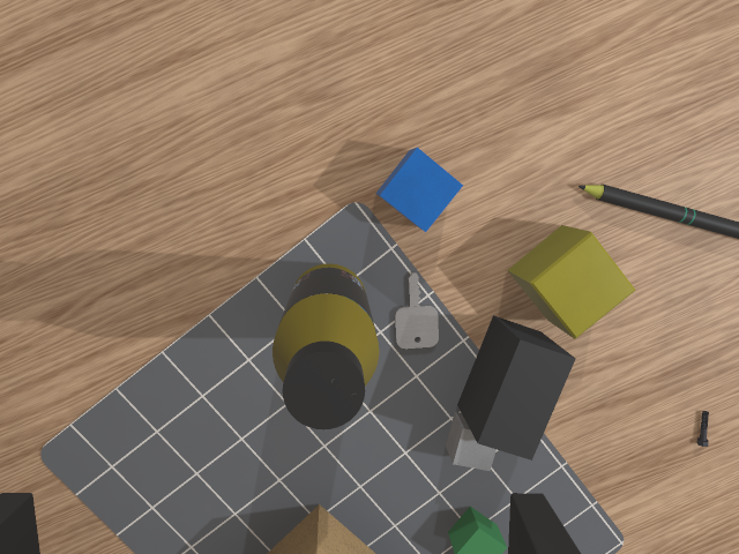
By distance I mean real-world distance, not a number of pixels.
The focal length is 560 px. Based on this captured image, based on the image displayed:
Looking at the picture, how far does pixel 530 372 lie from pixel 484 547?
0.433ft

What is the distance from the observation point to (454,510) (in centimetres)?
37.8

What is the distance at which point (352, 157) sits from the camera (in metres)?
0.333

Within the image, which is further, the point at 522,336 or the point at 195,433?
the point at 195,433

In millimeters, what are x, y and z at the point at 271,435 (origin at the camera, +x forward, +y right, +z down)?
(361, -63, 102)

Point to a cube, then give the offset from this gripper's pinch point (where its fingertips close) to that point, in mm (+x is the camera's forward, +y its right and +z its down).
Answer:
(476,534), offset (237, 88, 110)

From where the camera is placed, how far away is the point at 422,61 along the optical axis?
32.6 centimetres

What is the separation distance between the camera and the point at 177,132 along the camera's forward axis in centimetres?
32.5

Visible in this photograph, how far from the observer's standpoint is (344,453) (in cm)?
36.6

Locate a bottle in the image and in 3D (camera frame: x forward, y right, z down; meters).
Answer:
(326,346), at (0.206, -0.016, 0.026)

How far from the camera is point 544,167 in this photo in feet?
1.119

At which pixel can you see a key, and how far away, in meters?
(416, 320), 0.349 meters

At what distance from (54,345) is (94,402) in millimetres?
42

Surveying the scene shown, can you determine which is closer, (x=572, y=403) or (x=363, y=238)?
(x=363, y=238)

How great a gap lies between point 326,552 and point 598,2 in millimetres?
360

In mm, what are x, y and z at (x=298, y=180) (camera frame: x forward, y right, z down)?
(334, -42, -57)

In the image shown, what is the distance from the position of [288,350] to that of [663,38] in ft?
0.945

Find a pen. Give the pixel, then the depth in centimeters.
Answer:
(663, 209), 34.0 centimeters

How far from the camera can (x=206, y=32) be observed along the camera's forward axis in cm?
31.6

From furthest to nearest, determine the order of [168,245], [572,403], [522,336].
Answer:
[572,403], [168,245], [522,336]

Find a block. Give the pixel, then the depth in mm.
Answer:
[419, 188], 306 mm

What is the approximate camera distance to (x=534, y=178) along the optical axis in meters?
0.342
